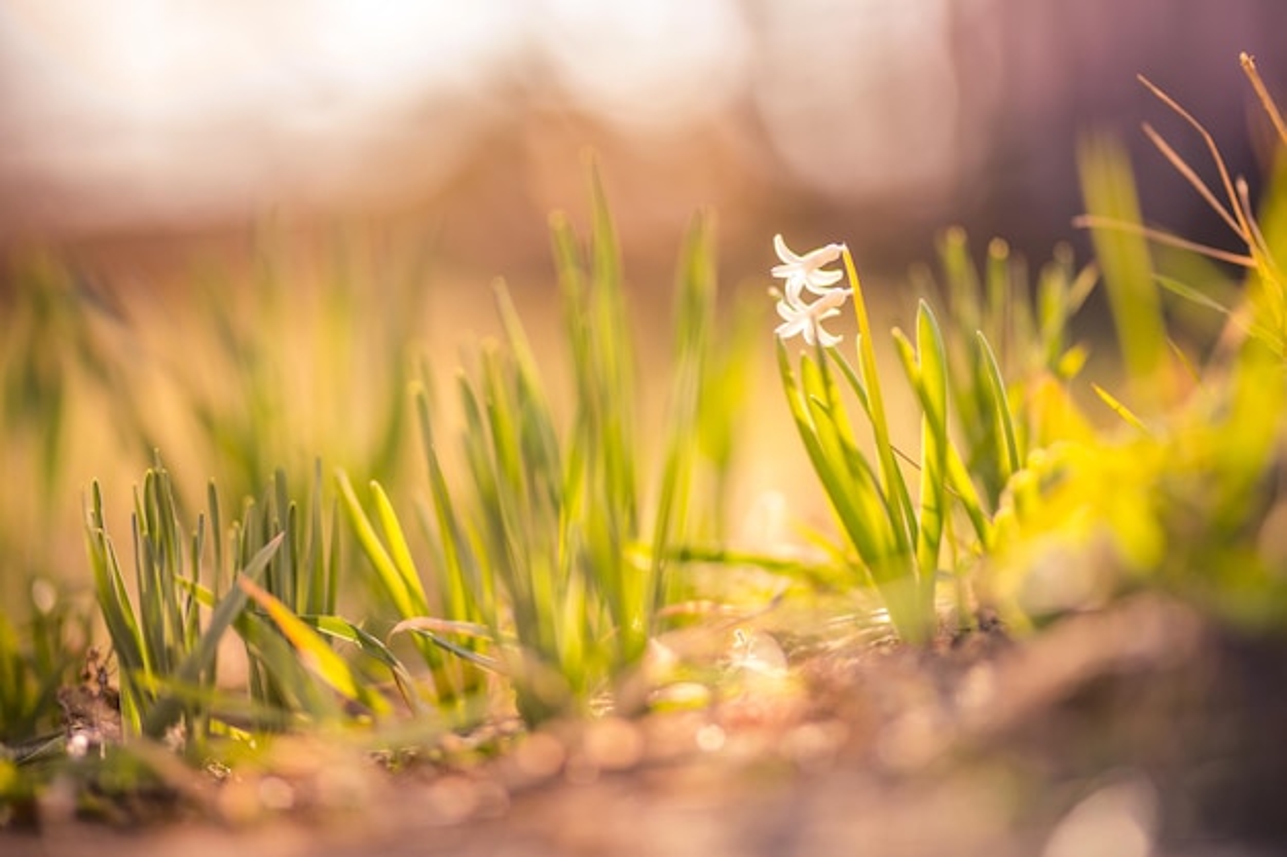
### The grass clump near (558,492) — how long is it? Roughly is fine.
20cm.

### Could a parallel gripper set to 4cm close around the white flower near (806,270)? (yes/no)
Yes.

